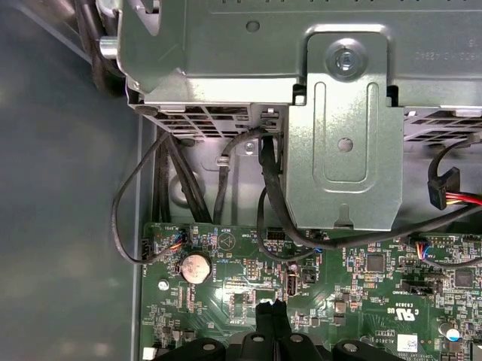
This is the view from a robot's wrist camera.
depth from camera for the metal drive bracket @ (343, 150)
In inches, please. About 5.0 in.
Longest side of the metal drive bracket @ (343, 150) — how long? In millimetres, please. Around 82 mm, longest side.
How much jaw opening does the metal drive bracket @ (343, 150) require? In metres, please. 0.049 m or so.
